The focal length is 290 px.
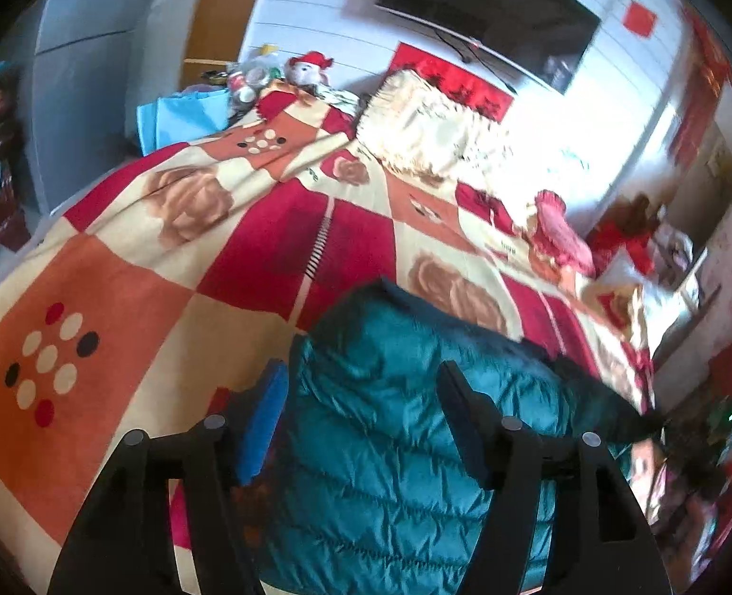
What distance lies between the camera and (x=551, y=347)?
475 millimetres

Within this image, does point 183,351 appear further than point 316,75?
No

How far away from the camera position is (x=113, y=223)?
0.291m

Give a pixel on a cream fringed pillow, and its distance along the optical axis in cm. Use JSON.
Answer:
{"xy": [431, 128], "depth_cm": 82.6}

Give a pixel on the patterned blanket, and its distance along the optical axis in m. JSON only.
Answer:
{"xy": [250, 251], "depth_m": 0.371}

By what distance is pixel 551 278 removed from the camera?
2.474 feet

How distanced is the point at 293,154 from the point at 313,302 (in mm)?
437

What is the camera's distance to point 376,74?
86.9 centimetres

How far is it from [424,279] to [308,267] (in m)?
0.191

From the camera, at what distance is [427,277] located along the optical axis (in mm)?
475

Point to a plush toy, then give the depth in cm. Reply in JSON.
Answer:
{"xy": [309, 68], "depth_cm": 81.1}

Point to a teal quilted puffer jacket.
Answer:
[388, 436]

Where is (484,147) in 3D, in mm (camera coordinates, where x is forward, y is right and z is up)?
(884, 426, 532)

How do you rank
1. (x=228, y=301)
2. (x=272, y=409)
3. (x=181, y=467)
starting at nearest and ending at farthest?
1. (x=181, y=467)
2. (x=272, y=409)
3. (x=228, y=301)

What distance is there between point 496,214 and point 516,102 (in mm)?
497

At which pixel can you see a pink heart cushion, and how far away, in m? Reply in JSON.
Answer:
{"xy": [562, 227], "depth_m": 0.895}

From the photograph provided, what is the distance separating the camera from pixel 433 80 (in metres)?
0.861

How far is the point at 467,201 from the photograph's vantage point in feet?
2.823

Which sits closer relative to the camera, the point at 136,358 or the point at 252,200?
the point at 136,358

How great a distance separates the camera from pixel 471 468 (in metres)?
0.072

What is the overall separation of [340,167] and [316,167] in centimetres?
8.3

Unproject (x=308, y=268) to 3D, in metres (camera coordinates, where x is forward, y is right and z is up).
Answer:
(0.383, -0.076, 0.038)
